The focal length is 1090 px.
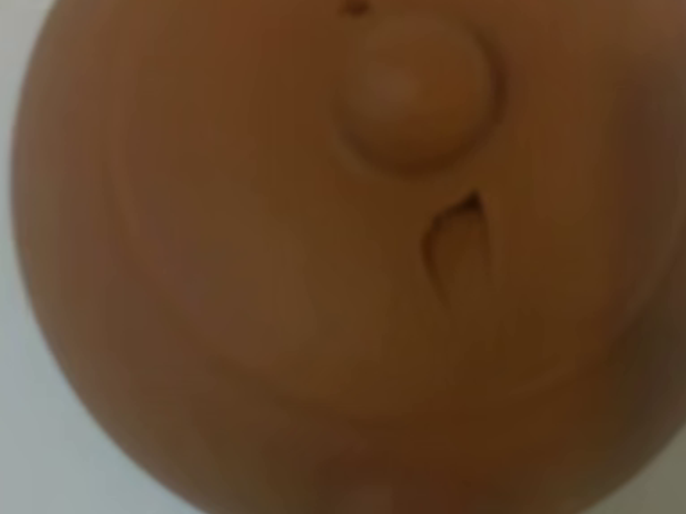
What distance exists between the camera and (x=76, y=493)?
26.8cm

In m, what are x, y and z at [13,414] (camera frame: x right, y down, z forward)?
(-0.081, 0.039, 0.272)

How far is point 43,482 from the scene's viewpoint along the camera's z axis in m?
0.268

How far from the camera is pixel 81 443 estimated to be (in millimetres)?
271

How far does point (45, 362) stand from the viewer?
27.5 centimetres

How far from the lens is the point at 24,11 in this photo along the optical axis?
303 mm

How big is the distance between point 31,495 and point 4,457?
0.038 feet

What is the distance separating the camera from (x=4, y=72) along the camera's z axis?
0.977 feet

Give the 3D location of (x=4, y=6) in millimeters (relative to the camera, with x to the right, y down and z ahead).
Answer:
(-91, -67, 304)

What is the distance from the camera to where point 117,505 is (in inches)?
10.50

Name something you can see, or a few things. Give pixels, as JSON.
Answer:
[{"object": "brown teapot", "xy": [391, 217]}]

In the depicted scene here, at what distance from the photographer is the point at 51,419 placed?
272mm
